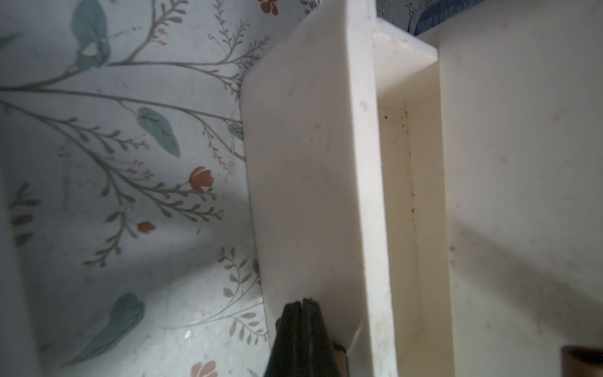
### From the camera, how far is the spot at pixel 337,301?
roughly 8.3 centimetres

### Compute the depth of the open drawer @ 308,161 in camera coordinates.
roughly 8.4 centimetres

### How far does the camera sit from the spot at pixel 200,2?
roughly 11.1 centimetres

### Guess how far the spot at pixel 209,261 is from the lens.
roughly 11.4 centimetres

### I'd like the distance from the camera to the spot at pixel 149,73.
roughly 9.8 centimetres

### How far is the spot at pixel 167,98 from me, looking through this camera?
roughly 10.2 centimetres

